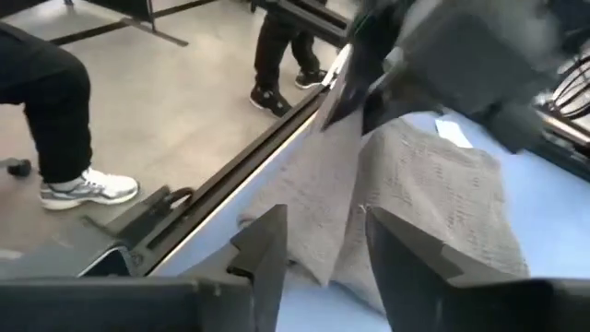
The surface at [401, 89] and the surface at [303, 124] differ in depth, and the closer of them is the surface at [401, 89].
In this image, the depth of the surface at [61, 244] is roughly 118 millimetres.
In camera coordinates, the surface at [496, 46] has a depth of 110 millimetres.
Straight-line distance, the surface at [519, 125] to the surface at [22, 318]: 216 millimetres.
The distance from the surface at [303, 124] to the surface at [401, 89] is 146 millimetres.
The straight-line distance between the surface at [496, 46] and the surface at [61, 244] is 184 millimetres.
